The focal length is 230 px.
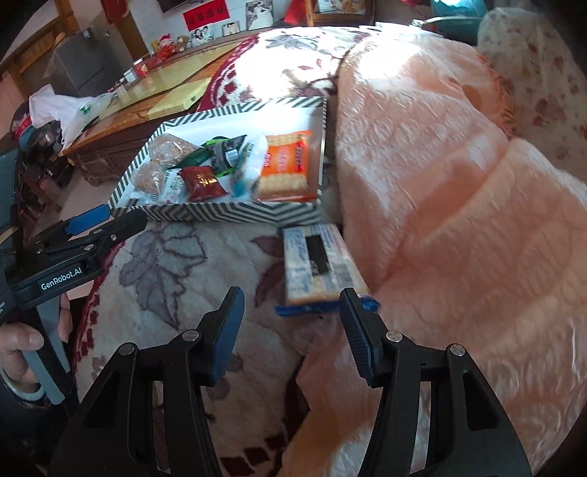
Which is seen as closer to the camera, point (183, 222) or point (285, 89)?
point (183, 222)

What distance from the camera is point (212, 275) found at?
22.5 cm

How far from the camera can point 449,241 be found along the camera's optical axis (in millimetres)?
119

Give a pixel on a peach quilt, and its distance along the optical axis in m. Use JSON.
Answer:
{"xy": [459, 184], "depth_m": 0.139}

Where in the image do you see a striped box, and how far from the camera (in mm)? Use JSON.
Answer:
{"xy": [220, 215], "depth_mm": 234}

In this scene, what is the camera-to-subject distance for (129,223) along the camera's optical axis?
136 millimetres

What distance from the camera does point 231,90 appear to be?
36.3cm

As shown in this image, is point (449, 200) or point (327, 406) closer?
point (327, 406)

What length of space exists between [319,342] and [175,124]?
1.483ft

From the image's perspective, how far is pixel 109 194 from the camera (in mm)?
1063

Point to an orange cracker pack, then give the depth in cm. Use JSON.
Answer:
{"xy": [284, 167], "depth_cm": 24.6}

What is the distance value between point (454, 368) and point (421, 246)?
4.35 inches

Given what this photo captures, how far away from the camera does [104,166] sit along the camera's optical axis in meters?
0.878

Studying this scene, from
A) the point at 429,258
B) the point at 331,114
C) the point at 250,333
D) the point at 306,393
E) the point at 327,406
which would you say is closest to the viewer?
the point at 327,406

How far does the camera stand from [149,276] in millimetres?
231

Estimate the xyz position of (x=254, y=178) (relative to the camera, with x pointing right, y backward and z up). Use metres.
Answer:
(-0.039, -0.232, 0.065)

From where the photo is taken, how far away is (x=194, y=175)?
0.811 ft

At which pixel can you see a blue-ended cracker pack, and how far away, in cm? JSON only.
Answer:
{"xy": [317, 268], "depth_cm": 16.8}

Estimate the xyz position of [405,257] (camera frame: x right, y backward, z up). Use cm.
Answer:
(9.4, -16.8, -1.5)

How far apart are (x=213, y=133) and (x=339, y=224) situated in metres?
0.273

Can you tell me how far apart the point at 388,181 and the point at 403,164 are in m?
0.029

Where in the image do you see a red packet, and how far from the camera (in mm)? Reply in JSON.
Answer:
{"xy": [204, 182], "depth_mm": 247}
